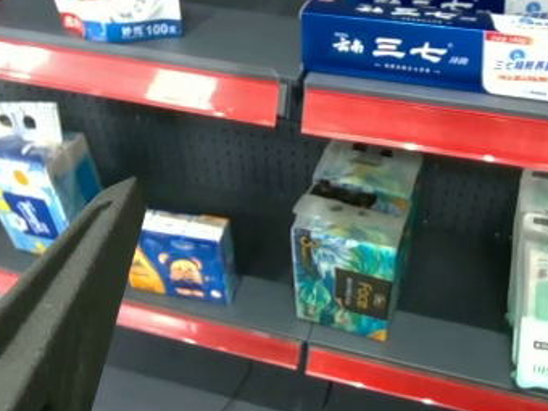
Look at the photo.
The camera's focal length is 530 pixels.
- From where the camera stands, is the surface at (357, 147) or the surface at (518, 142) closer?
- the surface at (518, 142)
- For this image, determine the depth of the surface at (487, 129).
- ~43.3 centimeters
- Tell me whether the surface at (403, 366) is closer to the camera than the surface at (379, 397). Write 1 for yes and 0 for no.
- 1
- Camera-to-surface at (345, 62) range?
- ~47.7 centimeters
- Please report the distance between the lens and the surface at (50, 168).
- ~74.9 centimeters
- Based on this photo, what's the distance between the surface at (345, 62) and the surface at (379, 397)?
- ~79.7 centimeters
